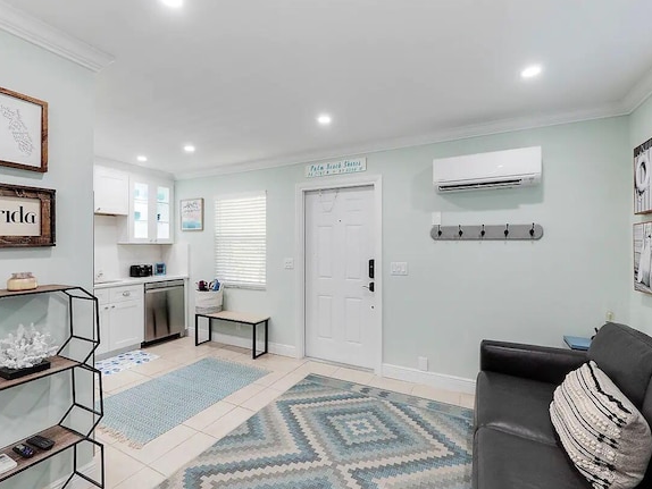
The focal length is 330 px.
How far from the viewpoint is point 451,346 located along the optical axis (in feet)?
10.7

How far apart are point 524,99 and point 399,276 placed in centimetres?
184

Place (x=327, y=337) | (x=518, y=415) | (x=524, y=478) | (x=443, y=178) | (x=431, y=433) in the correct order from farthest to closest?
(x=327, y=337) > (x=443, y=178) > (x=431, y=433) > (x=518, y=415) > (x=524, y=478)

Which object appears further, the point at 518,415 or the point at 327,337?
the point at 327,337

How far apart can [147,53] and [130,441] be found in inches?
102

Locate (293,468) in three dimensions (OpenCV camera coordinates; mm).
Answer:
(-208, 1431, 2088)

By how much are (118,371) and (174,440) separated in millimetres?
1677

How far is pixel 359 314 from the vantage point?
150 inches

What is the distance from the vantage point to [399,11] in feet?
5.38

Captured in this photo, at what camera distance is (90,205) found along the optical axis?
1899mm

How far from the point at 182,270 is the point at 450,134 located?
4066 millimetres

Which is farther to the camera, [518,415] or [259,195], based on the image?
[259,195]

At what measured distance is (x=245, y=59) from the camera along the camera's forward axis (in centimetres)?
203

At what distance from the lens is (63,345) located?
1.75m

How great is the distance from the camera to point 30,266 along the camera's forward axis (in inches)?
64.6

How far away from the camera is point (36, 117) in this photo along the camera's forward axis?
1659mm

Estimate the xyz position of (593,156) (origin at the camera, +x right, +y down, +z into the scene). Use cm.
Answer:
(216, -71, 281)

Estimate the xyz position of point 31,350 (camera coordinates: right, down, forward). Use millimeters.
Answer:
(-1380, 496, 1499)

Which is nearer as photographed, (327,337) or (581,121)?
(581,121)

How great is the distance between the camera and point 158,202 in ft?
15.9

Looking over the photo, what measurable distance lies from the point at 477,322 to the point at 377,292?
0.99m

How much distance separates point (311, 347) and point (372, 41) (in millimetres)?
3317

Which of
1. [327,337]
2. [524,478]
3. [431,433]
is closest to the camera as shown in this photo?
[524,478]
